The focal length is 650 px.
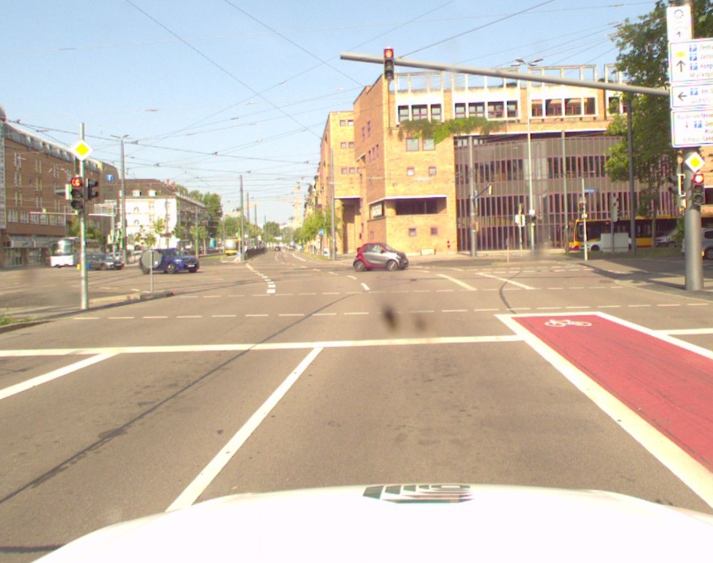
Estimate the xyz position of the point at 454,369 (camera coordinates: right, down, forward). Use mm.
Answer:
(1162, 995, 7619)

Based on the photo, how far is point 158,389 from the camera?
23.0 ft

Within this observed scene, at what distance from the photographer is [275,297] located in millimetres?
18867

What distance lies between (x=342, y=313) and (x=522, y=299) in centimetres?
502

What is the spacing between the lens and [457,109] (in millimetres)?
74115

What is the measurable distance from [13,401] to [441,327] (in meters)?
6.57

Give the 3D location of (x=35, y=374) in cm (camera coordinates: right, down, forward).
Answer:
(-372, 105, 812)

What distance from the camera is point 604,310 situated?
43.7ft

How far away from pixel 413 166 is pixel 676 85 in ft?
181

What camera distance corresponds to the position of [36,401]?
6698 mm

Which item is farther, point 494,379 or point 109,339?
point 109,339

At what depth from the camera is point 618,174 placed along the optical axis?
164ft

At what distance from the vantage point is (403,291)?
1978 cm

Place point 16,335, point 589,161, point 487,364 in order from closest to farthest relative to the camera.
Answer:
point 487,364
point 16,335
point 589,161

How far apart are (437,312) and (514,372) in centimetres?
640

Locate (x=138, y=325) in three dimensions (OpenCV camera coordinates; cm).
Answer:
(-397, 77, 1262)

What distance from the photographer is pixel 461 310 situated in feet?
46.4

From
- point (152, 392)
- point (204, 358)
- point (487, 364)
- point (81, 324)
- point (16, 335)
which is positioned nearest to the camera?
point (152, 392)

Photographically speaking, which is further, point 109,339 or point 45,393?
point 109,339

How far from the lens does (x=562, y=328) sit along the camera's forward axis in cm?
1069

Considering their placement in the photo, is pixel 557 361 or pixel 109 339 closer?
pixel 557 361

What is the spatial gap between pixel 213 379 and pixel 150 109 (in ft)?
54.6

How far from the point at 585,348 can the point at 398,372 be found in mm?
2862
